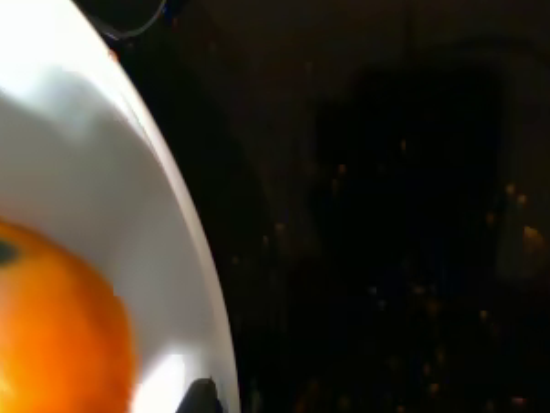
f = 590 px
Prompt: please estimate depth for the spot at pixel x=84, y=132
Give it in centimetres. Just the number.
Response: 9.3

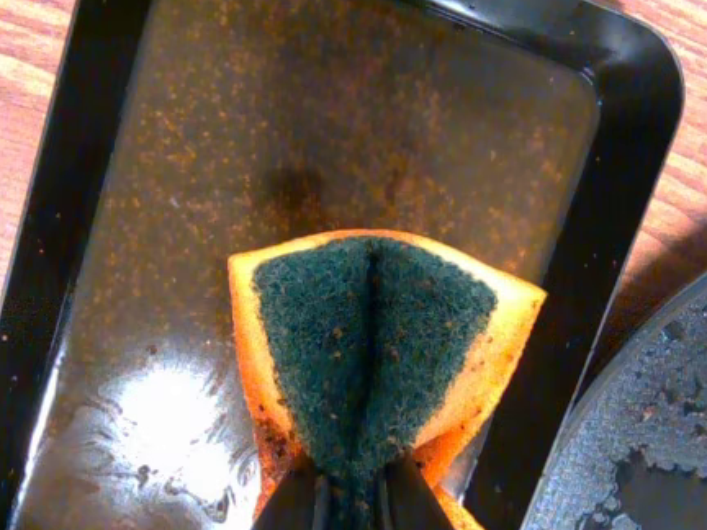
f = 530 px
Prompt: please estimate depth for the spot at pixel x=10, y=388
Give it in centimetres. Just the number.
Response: 17.2

